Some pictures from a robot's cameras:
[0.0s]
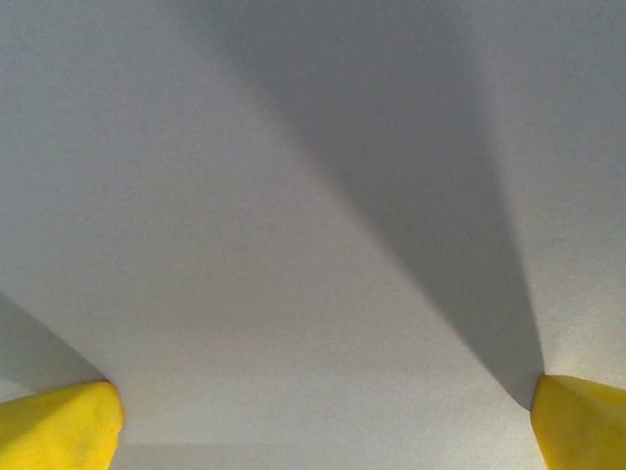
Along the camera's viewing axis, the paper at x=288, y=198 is 2.9 inches out.
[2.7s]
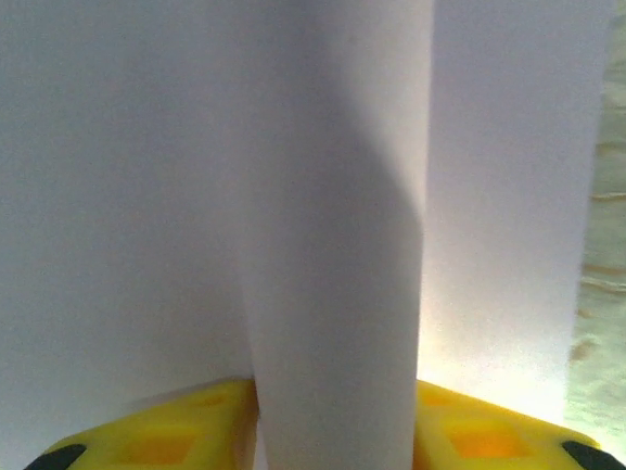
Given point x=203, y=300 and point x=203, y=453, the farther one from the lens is point x=203, y=300.
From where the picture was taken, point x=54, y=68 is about 2.7 inches away.
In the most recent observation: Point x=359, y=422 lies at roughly 2.6 inches from the camera.
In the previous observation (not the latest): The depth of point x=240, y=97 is 2.6 inches.
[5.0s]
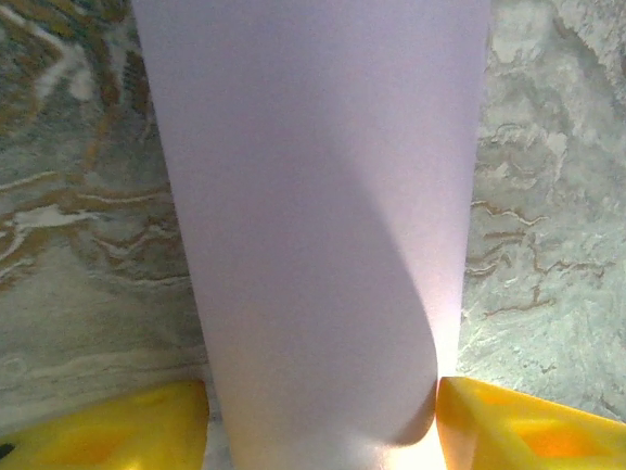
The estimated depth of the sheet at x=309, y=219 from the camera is 3.1 inches.
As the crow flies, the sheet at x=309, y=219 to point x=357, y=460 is 2.4 inches.
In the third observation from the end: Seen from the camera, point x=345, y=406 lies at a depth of 3.6 inches.
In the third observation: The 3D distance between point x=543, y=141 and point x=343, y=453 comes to 4.3 inches.
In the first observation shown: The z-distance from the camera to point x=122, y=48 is 2.5 inches.
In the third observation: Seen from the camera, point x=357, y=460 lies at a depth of 3.9 inches.
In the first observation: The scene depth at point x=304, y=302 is 3.2 inches.
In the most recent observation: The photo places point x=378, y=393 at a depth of 3.8 inches.
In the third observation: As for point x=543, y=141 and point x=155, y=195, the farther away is point x=543, y=141.
